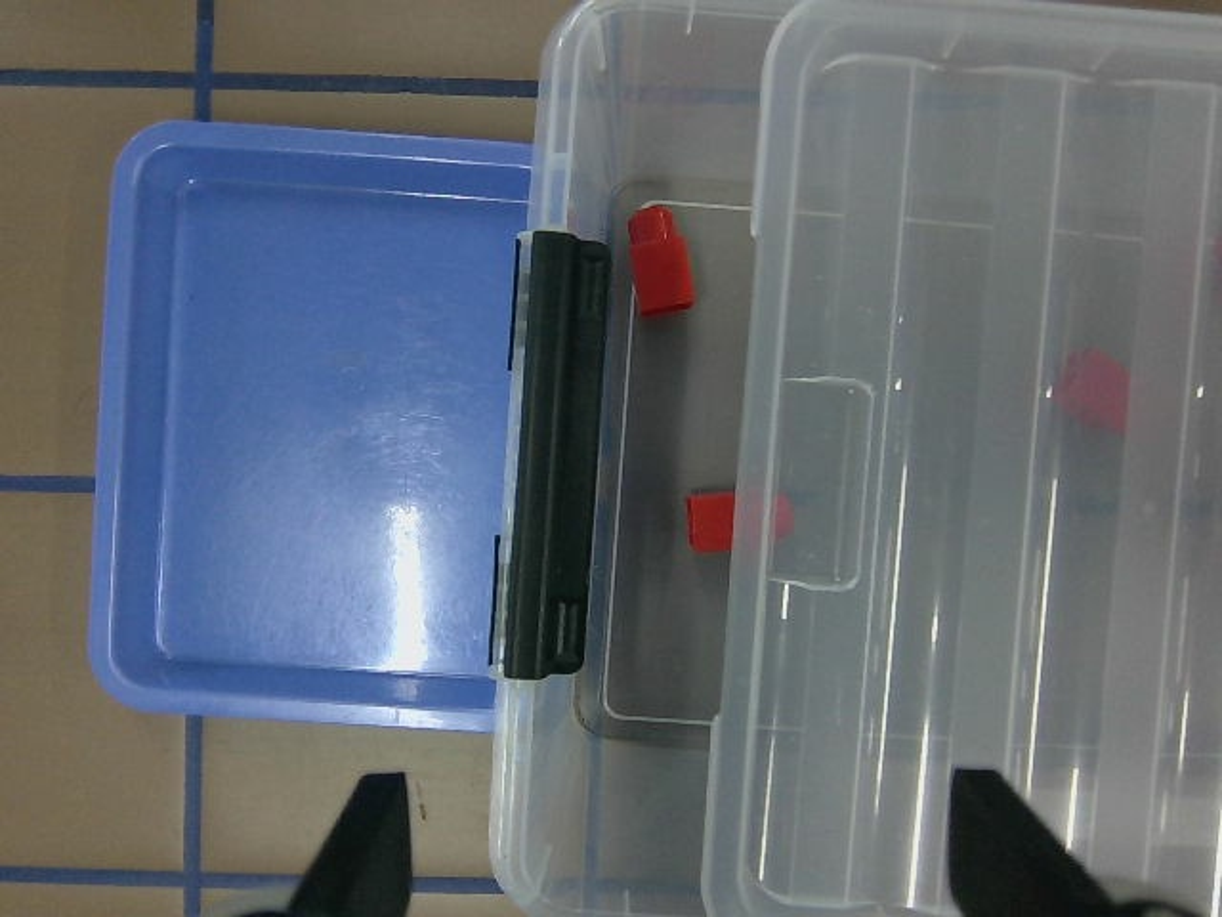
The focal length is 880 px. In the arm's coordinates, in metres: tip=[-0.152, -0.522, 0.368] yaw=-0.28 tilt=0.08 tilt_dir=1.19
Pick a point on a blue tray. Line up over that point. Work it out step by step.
Blue tray: at (312, 281)
Spot straight below the gripper: (632, 546)
Gap right in the image ≈ -0.188 m
Gap up in the image ≈ 0.157 m
Image right, in the arm's axes = (cos(yaw), sin(yaw)) = (cos(-0.28), sin(-0.28)) = (0.961, -0.276)
Image up, in the arm's axes = (-sin(yaw), cos(yaw)) = (0.276, 0.961)
Move = gap right × image right + gap up × image up = -0.188 × (0.961, -0.276) + 0.157 × (0.276, 0.961) = (-0.137, 0.203) m
Target = tip + move = (-0.152, -0.522) + (-0.137, 0.203) = (-0.289, -0.319) m
Distance to move = √((-0.137)² + 0.203²) = 0.245 m
Lined up before the move (within 0.02 m)? 0.245 ≥ 0.02, so no
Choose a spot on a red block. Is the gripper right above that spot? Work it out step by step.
Red block: at (663, 281)
Spot straight below the gripper: (632, 546)
Gap right in the image ≈ 0.017 m
Gap up in the image ≈ 0.151 m
Image right, in the arm's axes = (cos(yaw), sin(yaw)) = (cos(-0.28), sin(-0.28)) = (0.961, -0.276)
Image up, in the arm's axes = (-sin(yaw), cos(yaw)) = (0.276, 0.961)
Move = gap right × image right + gap up × image up = 0.017 × (0.961, -0.276) + 0.151 × (0.276, 0.961) = (0.058, 0.140) m
Target = tip + move = (-0.152, -0.522) + (0.058, 0.140) = (-0.094, -0.382) m
Distance to move = √(0.058² + 0.140²) = 0.152 m
Lined up (within 0.02 m)? 0.152 ≥ 0.02, so no
